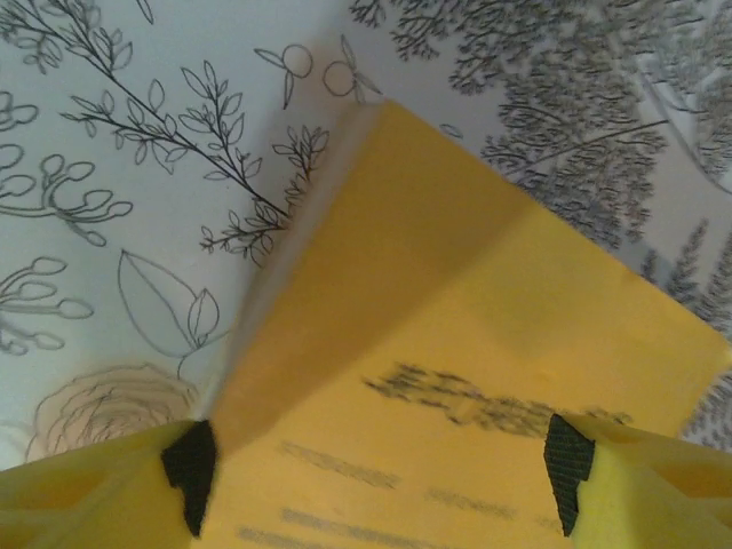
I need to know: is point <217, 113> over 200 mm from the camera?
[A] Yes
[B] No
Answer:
B
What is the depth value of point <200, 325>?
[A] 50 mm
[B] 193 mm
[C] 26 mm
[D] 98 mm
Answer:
D
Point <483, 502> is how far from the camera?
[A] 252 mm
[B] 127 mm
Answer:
B
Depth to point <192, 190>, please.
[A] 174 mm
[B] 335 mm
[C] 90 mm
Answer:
C
